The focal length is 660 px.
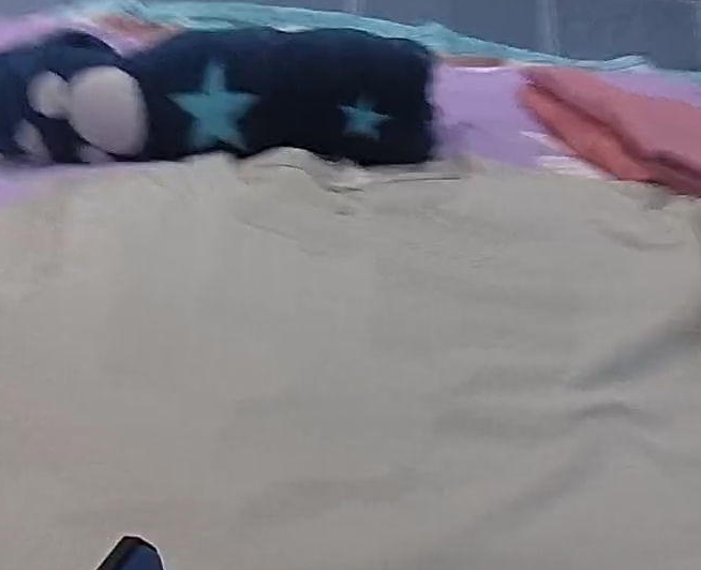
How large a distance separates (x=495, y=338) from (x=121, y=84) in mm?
293

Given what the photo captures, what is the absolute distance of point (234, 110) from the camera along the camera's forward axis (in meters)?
0.410

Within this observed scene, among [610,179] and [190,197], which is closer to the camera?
[190,197]

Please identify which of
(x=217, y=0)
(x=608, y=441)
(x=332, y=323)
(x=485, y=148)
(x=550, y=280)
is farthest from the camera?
(x=217, y=0)

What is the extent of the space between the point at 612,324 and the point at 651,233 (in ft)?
0.308

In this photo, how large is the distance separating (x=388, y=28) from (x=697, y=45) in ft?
1.867

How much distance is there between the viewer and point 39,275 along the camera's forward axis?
0.304 meters

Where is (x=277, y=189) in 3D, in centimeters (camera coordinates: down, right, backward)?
(-5.4, -4.2, -36.9)

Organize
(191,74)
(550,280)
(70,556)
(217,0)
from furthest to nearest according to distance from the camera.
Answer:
1. (217,0)
2. (191,74)
3. (550,280)
4. (70,556)

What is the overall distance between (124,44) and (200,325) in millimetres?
514

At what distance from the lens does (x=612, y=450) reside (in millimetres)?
256

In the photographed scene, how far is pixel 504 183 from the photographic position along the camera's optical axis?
1.328 feet

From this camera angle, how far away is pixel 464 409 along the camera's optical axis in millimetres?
267

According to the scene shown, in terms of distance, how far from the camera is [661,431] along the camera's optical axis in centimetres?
26.7

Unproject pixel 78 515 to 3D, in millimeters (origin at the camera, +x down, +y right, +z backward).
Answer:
(77, -97, -207)

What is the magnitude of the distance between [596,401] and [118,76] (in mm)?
354

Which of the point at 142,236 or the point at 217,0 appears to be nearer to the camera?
the point at 142,236

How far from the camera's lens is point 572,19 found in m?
0.978

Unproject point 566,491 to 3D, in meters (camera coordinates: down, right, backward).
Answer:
(0.079, 0.083, -0.237)

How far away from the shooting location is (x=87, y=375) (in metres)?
0.259

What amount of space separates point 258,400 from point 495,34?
33.34 inches

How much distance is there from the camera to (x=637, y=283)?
1.113 feet

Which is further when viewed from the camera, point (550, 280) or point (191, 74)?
point (191, 74)
